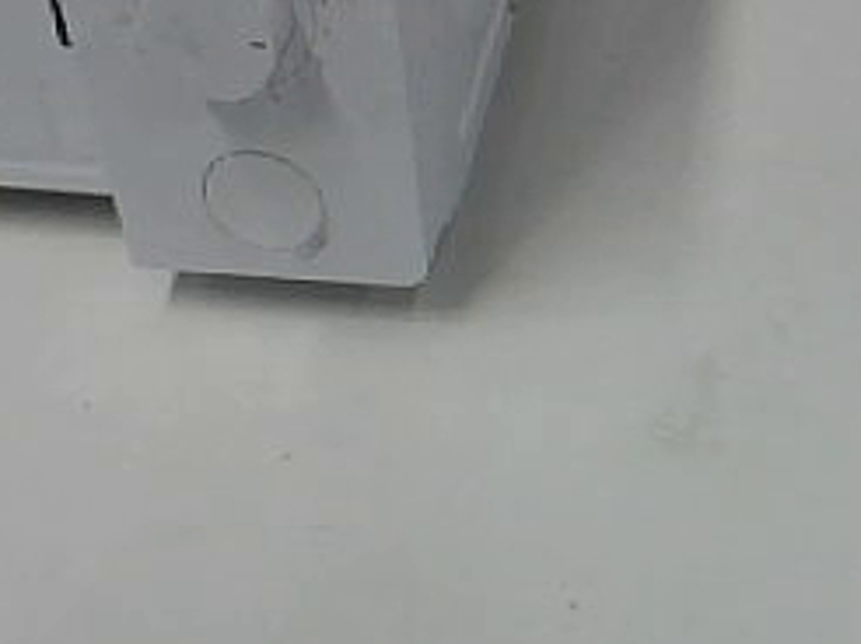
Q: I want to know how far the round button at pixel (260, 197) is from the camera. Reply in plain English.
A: Close to 0.511m.
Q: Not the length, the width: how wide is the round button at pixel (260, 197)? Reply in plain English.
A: My estimate is 0.034m.
